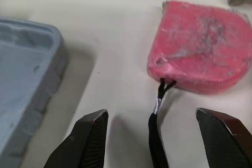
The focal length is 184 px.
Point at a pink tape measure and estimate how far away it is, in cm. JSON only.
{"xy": [202, 44], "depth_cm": 11.4}
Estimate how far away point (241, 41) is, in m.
0.111
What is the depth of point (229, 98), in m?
0.109
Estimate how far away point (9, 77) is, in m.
0.124
